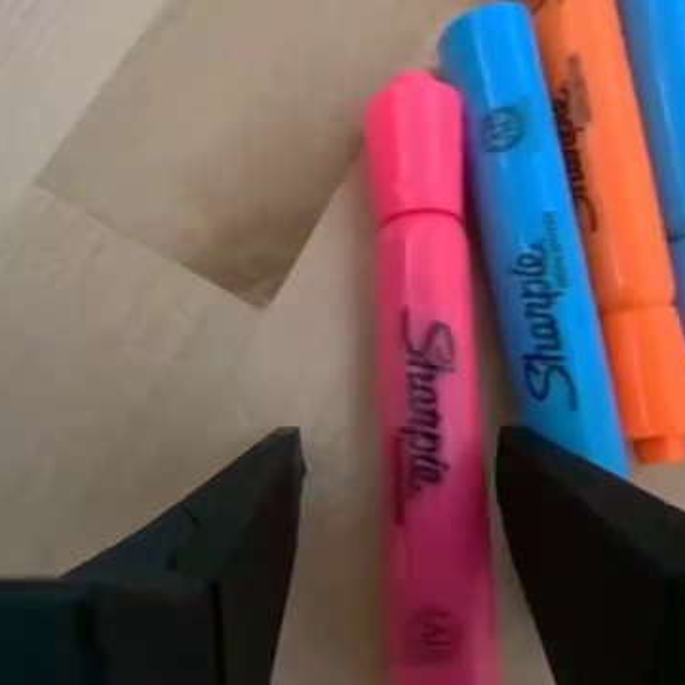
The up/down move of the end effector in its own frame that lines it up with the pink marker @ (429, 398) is 1.3 cm up.
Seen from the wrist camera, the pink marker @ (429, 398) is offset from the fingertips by 0.5 cm right.
